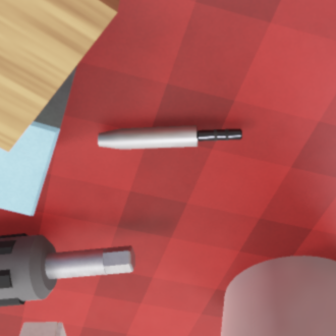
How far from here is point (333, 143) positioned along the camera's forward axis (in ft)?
0.584

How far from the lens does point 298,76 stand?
0.524 feet

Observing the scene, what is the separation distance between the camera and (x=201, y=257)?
0.223 m

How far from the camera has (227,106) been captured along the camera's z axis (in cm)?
16.9

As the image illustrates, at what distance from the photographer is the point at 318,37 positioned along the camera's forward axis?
0.150 m
